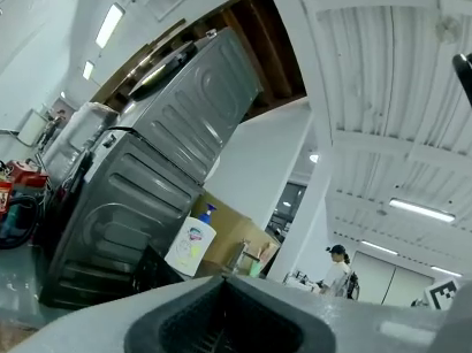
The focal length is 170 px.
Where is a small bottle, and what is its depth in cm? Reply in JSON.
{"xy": [196, 235], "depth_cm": 44.9}
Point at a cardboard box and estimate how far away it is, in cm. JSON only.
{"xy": [231, 227], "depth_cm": 98.3}
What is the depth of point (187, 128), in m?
0.79
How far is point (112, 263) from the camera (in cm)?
67.8
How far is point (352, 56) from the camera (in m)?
1.19
